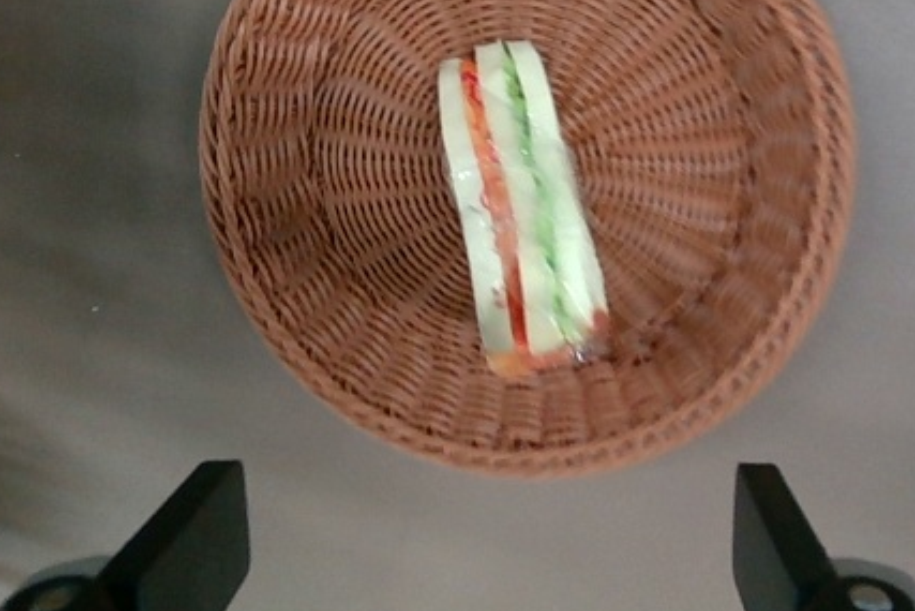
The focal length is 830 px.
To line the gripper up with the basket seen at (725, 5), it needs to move 8.8 centimeters right.
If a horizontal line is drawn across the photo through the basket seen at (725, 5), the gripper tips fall below it.
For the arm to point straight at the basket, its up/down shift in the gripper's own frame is 10.7 centimeters up.
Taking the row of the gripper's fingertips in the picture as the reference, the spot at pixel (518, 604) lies below it.
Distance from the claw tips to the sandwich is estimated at 18.0 centimeters.
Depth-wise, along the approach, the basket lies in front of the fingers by 22.7 centimeters.
